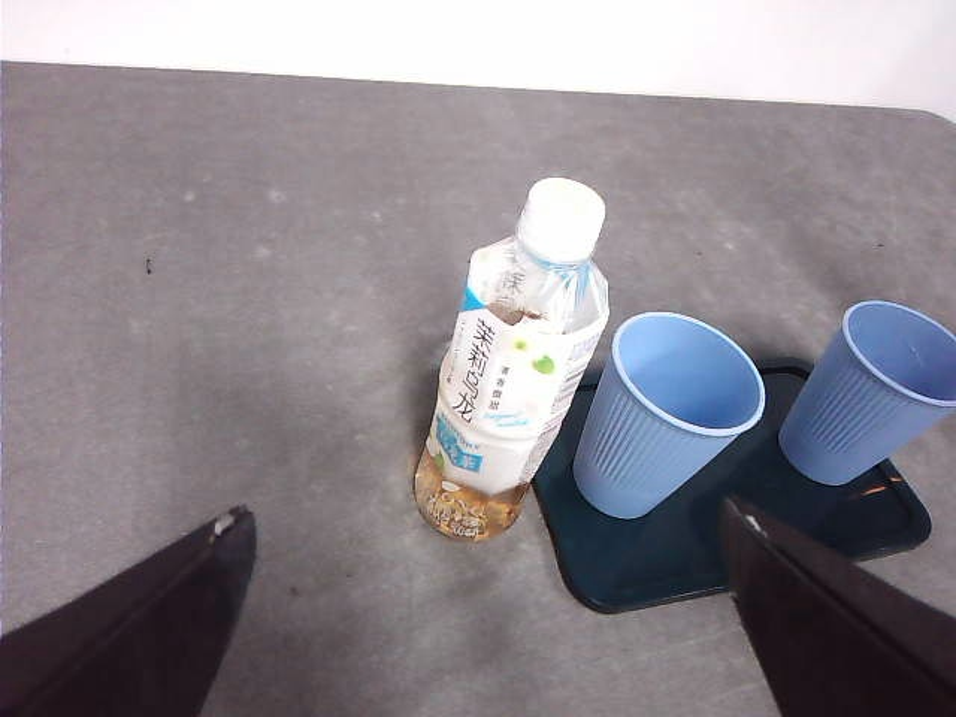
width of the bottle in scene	2.3 inches.
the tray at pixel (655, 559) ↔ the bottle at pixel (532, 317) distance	7.9 inches.
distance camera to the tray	15.5 inches.
